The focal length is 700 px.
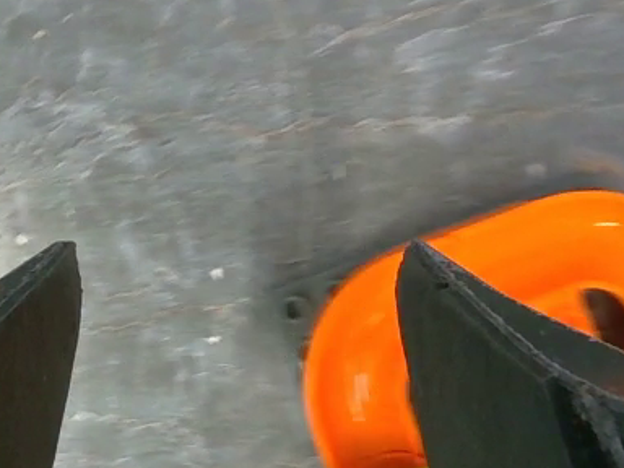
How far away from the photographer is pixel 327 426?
0.233 meters

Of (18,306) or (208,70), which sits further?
(208,70)

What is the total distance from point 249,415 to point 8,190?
120 millimetres

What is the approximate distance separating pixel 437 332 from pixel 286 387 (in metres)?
0.146

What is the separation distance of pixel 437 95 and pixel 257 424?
0.449ft

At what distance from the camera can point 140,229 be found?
0.827 feet

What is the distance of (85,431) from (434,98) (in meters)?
0.176

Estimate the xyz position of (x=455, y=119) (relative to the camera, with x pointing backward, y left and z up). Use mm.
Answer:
(-262, -52, 42)

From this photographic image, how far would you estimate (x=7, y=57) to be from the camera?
245mm

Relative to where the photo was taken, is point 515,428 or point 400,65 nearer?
point 515,428

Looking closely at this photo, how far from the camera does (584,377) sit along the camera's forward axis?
0.083 metres

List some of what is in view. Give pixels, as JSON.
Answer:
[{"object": "glossy orange plastic ring", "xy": [537, 304]}]

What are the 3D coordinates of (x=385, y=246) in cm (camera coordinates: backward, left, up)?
(-26.1, -2.6, -0.4)

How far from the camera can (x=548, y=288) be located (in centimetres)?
23.8

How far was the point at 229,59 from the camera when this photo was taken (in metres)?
0.253

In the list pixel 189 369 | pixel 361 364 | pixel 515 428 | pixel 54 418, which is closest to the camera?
pixel 515 428

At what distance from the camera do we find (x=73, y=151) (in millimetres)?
249

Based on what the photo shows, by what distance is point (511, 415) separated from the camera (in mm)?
91
